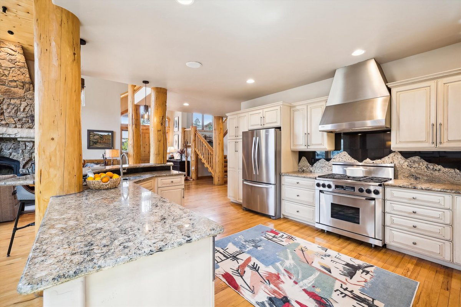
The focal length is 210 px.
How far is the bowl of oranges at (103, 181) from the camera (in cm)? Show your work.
Edge pixels: (86, 184), (121, 178)
Actual size ≈ 35.3 cm
Size in the image = √((121 - 86)² + (184 - 178)²) = 36 px
Depth = focal length × actual size / size in the image = 210 × 35.3 / 36 = 205.9 cm
